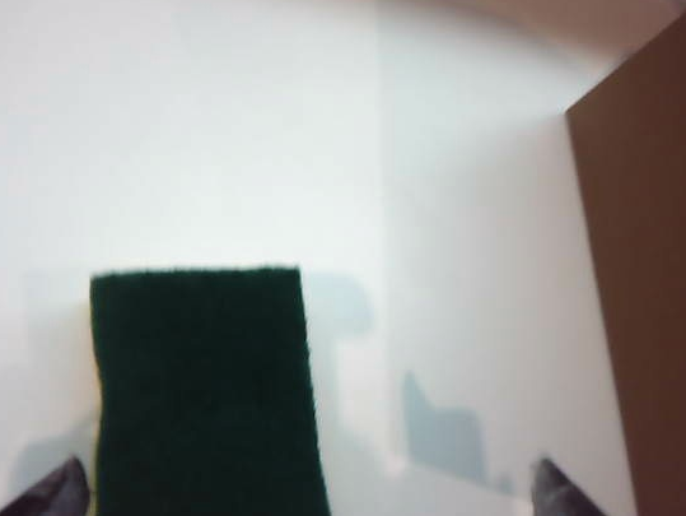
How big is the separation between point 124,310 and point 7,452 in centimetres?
5.7

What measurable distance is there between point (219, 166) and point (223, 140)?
1.3 centimetres

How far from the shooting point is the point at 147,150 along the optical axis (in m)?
0.24

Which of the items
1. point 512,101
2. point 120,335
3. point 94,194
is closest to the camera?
point 120,335

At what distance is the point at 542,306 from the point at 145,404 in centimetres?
19.5

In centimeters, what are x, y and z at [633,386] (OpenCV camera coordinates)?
(13.5, 6.0, 26.6)

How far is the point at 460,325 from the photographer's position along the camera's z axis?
0.27 meters

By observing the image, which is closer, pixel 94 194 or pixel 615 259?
pixel 94 194

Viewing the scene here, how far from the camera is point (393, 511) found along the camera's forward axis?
8.84 inches

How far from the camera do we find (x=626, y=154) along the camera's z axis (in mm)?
284

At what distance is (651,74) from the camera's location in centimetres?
27.5

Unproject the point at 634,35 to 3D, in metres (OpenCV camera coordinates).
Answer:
(0.208, -0.159, 0.405)

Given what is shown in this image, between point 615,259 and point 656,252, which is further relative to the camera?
point 615,259

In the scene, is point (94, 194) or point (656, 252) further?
point (656, 252)

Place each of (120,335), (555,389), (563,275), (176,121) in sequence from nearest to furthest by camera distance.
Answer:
(120,335) → (176,121) → (555,389) → (563,275)

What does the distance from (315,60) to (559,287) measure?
0.17 metres

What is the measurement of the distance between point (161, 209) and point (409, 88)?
0.15 metres

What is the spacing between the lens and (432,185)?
0.945 feet

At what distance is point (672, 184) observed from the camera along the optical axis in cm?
25.6

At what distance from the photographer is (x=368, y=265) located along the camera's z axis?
0.26m

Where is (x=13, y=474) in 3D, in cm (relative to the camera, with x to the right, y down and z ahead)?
(-10.2, 6.7, 18.4)

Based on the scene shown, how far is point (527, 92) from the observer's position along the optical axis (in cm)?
34.0

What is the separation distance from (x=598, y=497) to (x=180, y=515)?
0.621 feet
